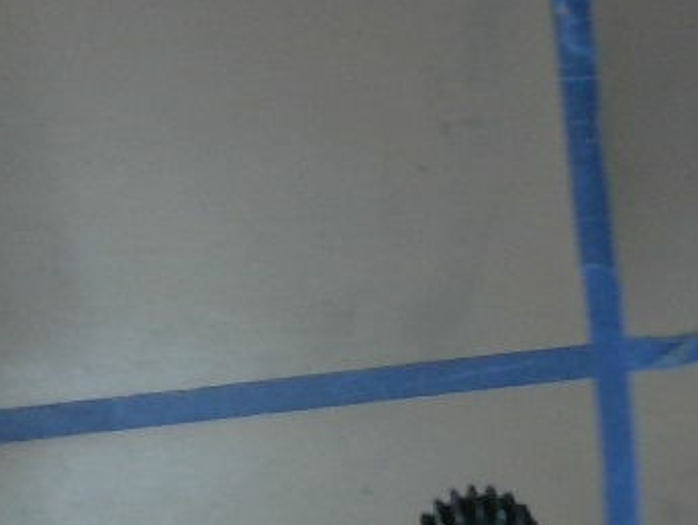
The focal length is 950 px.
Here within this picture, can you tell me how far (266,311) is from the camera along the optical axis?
0.872 ft

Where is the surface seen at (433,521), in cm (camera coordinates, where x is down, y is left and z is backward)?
(4.2, -1.4, -15.4)

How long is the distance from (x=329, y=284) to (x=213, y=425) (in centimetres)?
5.3

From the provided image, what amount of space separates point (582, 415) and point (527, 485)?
0.03 meters

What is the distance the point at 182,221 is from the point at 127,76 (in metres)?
0.04

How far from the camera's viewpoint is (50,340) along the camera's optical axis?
10.68 inches

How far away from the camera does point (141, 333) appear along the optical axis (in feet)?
0.88

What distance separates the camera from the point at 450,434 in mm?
270

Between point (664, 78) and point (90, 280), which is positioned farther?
point (90, 280)

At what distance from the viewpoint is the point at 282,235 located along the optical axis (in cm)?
26.1

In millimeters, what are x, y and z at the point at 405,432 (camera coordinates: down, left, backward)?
(49, -16, -271)

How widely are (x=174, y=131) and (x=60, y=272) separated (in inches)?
2.01

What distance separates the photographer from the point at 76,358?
27.2cm

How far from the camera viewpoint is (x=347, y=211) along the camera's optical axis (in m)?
0.26

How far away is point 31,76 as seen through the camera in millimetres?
257

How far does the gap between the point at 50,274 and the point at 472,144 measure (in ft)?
0.40

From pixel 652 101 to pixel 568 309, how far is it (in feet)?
0.20

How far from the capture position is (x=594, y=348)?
0.26 m

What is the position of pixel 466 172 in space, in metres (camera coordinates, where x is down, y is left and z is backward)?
(-0.024, -0.032, -0.255)
